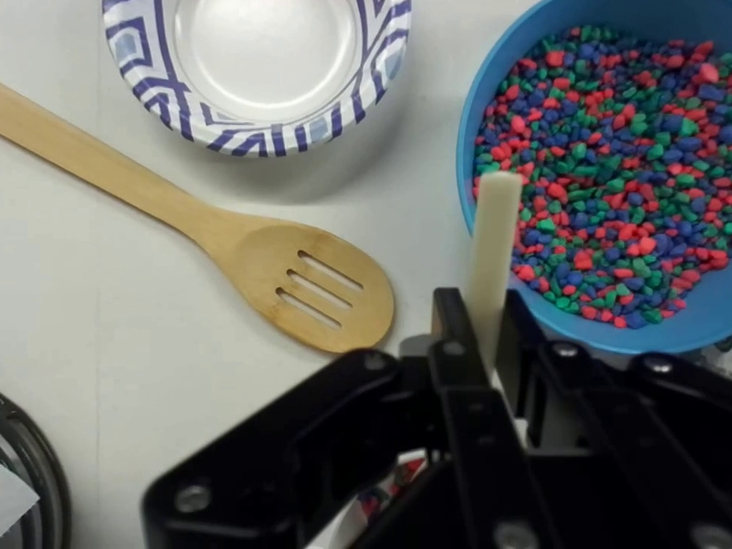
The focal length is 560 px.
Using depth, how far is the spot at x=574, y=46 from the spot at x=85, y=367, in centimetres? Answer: My estimate is 30.3 centimetres.
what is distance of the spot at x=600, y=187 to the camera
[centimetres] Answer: About 29.1 centimetres from the camera.
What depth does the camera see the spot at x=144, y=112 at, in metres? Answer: Somewhere near 0.306 metres.
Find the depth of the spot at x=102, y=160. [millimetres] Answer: The camera is 299 millimetres from the spot at x=102, y=160.
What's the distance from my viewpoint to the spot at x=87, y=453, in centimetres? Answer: Depth: 30.5 centimetres.
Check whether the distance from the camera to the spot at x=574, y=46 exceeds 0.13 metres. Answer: yes
